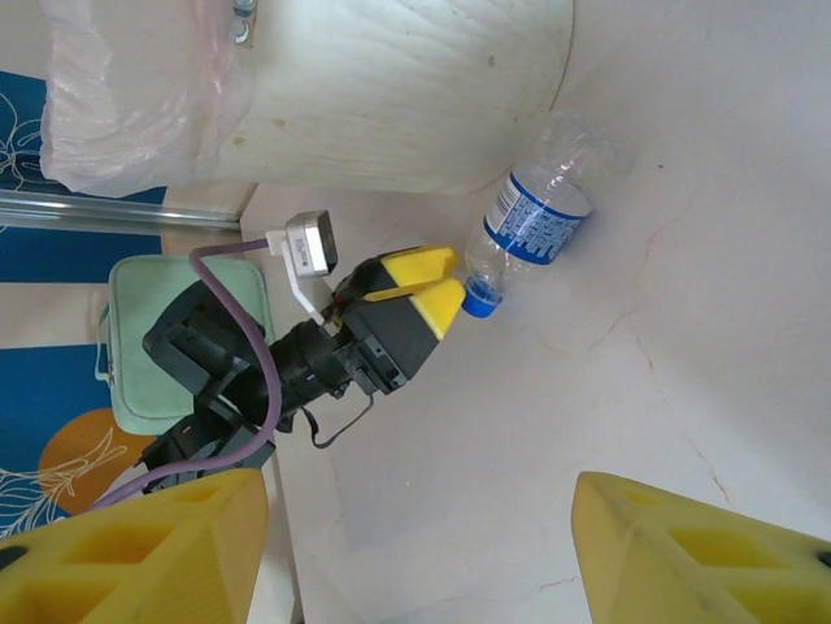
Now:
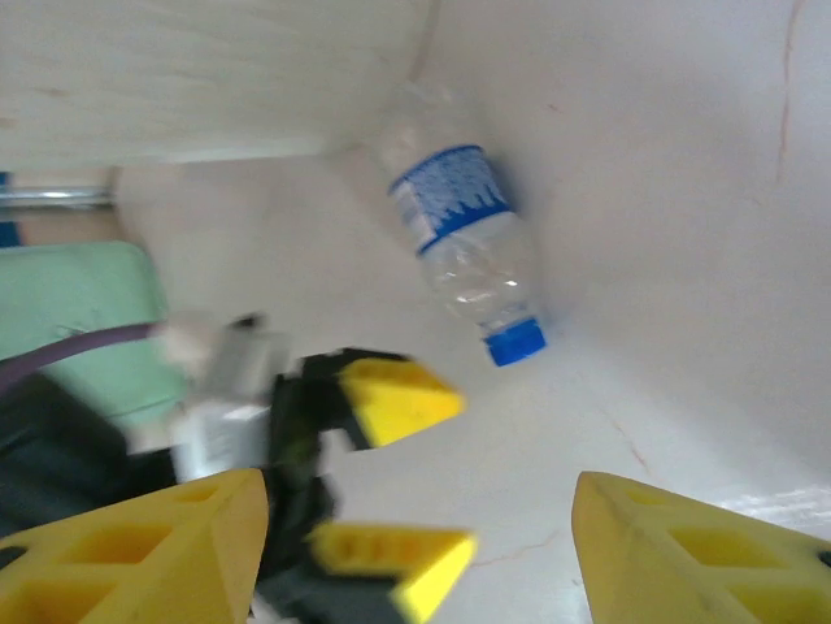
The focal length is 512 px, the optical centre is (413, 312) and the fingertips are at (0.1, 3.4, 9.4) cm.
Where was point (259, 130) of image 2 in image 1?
[402, 166]
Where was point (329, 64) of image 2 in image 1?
[470, 119]
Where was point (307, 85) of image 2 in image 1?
[449, 133]
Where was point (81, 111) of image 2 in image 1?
[290, 138]
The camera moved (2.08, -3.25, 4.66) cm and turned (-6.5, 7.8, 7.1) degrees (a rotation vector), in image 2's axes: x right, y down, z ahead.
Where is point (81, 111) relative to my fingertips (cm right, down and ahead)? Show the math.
Same point in image 1: (290, 138)
Lens distortion: small
Corrected for the turn = (290, 138) rotated by (6.5, -7.8, -7.1) degrees = (179, 83)
Shift in x = 179 - 81 = 98 px
Pixels from centre = 179 - 413 = -234 px
Depth = (focal length * move right - pixels from centre * move ahead) / shift = (512 * 2.08 - (-234) * 4.66) / 98 = (1064.96 - (-1090.44)) / 98 = 2155.4 / 98 = 22.0 cm
Right of the camera: about -14.5 cm
Down from the camera: about -8.7 cm
Offset = (right, down, depth) - fingertips = (-14.5, -8.7, 22.0) - (0.1, 3.4, 9.4) = (-14.6, -12.1, 12.6) cm
If I closed now, would that point be between the fingertips? no
